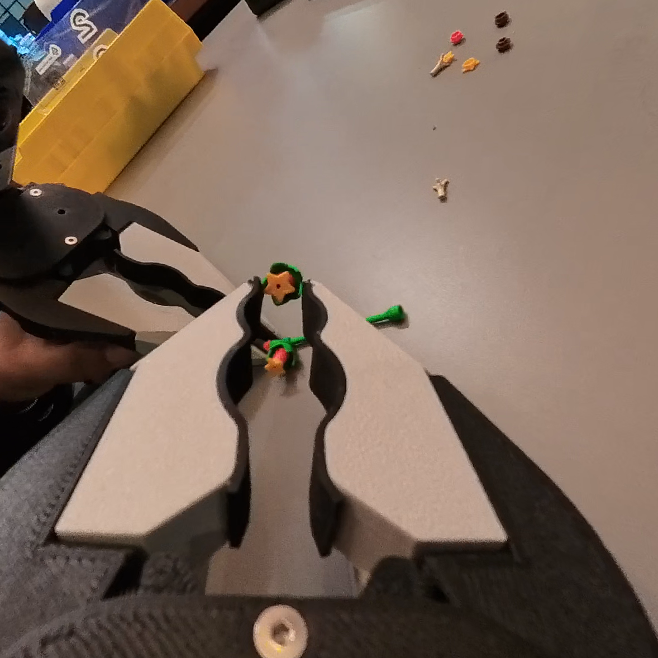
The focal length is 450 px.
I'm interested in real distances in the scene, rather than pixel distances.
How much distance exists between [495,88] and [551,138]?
61 mm

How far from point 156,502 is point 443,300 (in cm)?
15.1

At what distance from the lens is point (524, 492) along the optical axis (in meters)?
0.07

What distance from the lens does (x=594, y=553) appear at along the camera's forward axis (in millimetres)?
67

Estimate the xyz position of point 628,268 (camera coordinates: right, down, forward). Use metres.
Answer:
(0.099, -0.021, 0.162)

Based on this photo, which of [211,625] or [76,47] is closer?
[211,625]

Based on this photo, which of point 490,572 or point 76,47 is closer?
point 490,572

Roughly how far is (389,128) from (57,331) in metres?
0.23

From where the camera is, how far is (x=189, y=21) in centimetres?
72.7

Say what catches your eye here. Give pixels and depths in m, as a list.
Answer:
- flower bud (281, 285): 0.143 m

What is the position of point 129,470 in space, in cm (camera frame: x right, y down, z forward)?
(-3.3, 2.3, 7.0)

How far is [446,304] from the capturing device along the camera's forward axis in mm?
191

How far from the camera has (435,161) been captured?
245 mm

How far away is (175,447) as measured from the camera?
0.246 feet

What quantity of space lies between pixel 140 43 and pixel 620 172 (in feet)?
1.82

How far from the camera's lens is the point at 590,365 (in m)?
0.15

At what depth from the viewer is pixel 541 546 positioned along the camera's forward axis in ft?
0.22
